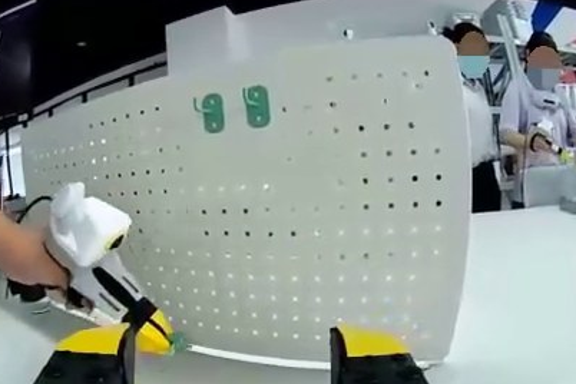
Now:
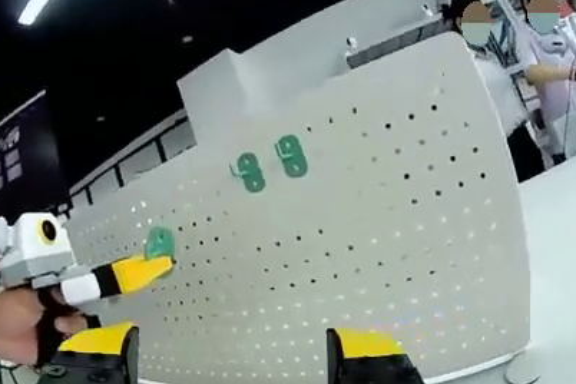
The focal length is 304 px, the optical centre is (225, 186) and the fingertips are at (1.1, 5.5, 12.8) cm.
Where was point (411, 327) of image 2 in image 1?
[333, 305]
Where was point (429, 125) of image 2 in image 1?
[398, 113]
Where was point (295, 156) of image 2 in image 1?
[261, 107]
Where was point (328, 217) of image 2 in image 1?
[279, 174]
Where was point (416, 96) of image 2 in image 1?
[392, 83]
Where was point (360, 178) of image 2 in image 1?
[318, 144]
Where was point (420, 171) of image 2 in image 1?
[378, 153]
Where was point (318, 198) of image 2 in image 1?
[273, 153]
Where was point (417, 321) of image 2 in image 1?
[340, 301]
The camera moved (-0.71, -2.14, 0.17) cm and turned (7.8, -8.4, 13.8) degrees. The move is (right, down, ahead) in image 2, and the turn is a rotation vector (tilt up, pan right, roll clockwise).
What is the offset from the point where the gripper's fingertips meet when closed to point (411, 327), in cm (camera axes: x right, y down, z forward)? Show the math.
In image 1: (333, 305)
Lens distortion: too large to triangulate
Depth by eye: about 25.8 cm
Right of the camera: about 20.2 cm
Down from the camera: about 15.3 cm
Offset = (right, down, depth) - fingertips = (20.2, 15.3, 25.8) - (1.1, 5.5, 12.8) = (19.1, 9.8, 13.0) cm
Between the fingers? no
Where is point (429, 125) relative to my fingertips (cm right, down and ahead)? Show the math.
In image 1: (398, 113)
Lens distortion: too large to triangulate
Depth by eye: about 23.6 cm
Right of the camera: about 19.2 cm
Down from the camera: about -5.8 cm
Offset = (right, down, depth) - fingertips = (19.2, -5.8, 23.6) - (1.1, 5.5, 12.8) = (18.1, -11.3, 10.8) cm
Between the fingers? no
